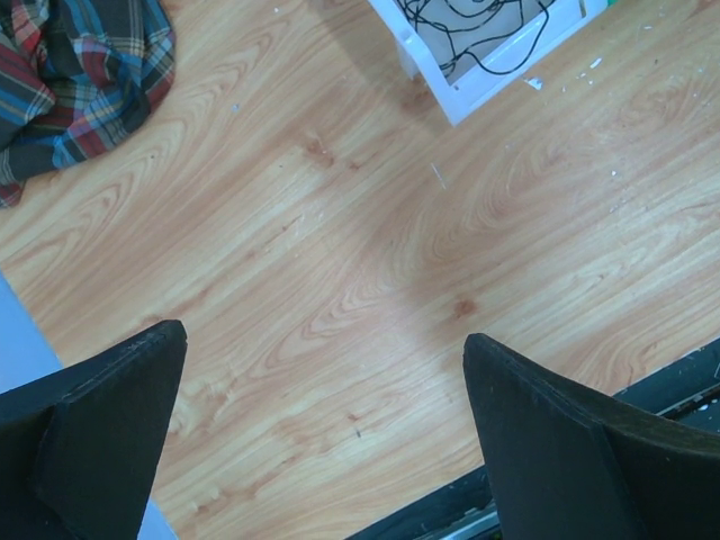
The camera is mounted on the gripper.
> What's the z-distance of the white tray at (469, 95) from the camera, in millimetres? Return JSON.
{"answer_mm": 333}
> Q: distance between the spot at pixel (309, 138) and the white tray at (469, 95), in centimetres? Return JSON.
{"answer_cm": 12.9}
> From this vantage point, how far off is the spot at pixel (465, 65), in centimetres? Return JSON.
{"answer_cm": 34.2}
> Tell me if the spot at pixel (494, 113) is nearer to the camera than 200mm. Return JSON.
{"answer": false}
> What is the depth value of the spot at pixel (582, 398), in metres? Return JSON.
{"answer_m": 0.094}
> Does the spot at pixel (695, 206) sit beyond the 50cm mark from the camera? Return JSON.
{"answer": false}
